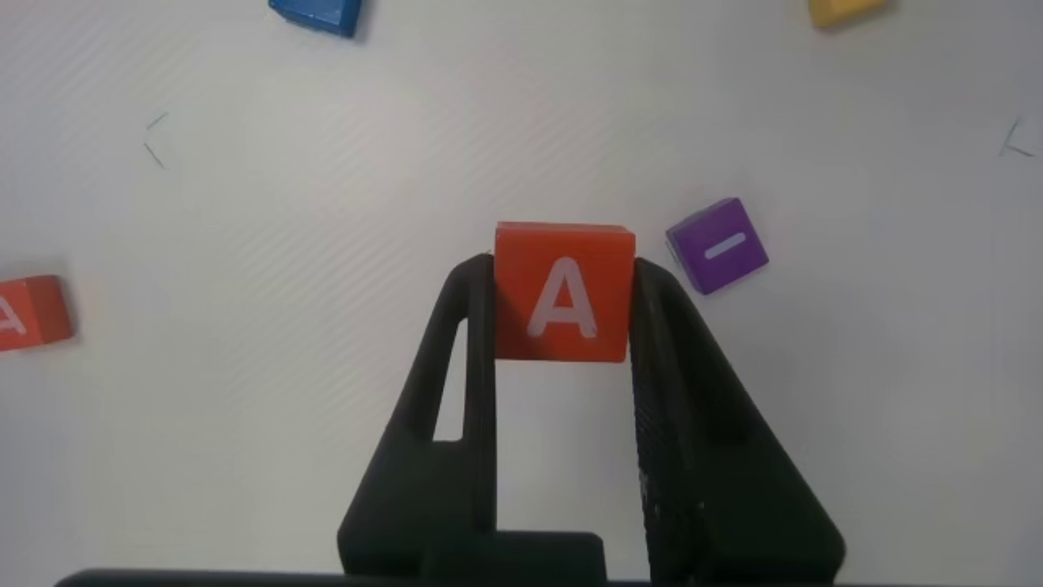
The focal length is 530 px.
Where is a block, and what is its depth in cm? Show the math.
Position in the image: (563, 266)
Endpoints: (561, 359), (565, 225)
Apparent size = sqrt((565 - 561)**2 + (359 - 225)**2) = 134 px
Actual size ~ 3.0 cm
Distance = focal length * actual size / apparent size = 530 * 3.0 / 134 = 11.9 cm
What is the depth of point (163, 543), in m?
0.25
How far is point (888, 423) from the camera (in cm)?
23.5
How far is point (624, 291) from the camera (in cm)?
11.5
